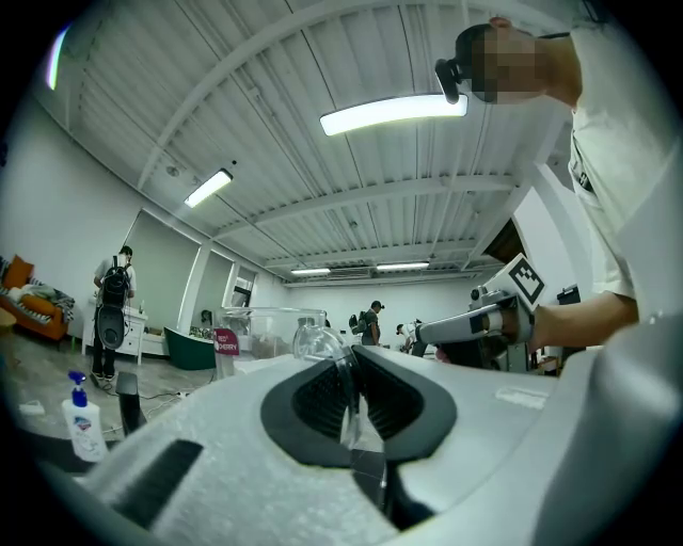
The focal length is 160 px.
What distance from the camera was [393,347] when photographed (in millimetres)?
4201

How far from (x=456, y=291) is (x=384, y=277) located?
2.164 m

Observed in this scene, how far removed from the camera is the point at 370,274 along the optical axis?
183.04 inches

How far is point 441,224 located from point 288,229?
284.0 centimetres

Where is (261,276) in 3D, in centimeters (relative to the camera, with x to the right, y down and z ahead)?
(-262.6, 21.2, 474.2)

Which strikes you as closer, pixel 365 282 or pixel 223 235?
pixel 223 235

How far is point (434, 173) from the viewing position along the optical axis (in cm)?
174.7

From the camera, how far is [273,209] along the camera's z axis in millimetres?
2581

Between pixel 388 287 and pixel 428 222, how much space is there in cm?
249.5

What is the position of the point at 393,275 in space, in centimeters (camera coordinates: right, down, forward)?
(139.5, 16.5, 460.9)

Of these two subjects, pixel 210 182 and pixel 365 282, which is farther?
pixel 365 282

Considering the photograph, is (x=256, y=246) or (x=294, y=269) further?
(x=294, y=269)

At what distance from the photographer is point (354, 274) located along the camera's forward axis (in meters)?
4.586

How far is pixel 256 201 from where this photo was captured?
237.8 cm

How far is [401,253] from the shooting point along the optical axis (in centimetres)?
344.5

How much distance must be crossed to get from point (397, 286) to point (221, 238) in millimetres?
4909

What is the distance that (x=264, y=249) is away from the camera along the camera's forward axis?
401.6 cm

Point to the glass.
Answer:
(272, 328)
